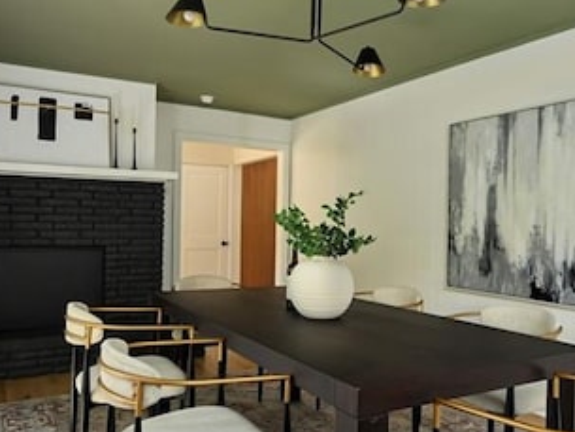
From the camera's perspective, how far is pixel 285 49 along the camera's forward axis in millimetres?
3770

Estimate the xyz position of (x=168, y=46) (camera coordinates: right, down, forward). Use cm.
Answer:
(-81, -115, 377)

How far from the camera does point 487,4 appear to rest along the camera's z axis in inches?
117

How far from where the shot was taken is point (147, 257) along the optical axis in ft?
16.0

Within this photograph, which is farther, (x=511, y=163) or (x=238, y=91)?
(x=238, y=91)

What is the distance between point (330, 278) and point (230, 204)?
553cm

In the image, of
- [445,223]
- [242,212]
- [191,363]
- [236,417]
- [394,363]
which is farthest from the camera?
[242,212]

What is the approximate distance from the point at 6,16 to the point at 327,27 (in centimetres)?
191

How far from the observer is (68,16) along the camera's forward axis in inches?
129

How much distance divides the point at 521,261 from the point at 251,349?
7.38 ft

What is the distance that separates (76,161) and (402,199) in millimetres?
2700

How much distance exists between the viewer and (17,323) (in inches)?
171

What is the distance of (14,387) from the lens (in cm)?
379

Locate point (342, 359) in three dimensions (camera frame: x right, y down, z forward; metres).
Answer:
(0.16, 0.42, 1.61)

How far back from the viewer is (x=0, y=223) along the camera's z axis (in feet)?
14.0

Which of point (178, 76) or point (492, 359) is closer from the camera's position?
point (492, 359)

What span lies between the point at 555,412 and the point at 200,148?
239 inches

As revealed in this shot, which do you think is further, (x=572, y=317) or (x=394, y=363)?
(x=572, y=317)

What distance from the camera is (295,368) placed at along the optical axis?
1608 millimetres

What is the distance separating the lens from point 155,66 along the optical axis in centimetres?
429

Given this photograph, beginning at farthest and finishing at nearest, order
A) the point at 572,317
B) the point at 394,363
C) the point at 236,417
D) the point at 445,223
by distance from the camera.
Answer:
the point at 445,223, the point at 572,317, the point at 236,417, the point at 394,363

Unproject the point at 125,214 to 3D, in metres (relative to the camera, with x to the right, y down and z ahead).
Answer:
(-1.40, -0.01, 4.78)

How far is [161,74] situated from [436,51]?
7.12 ft
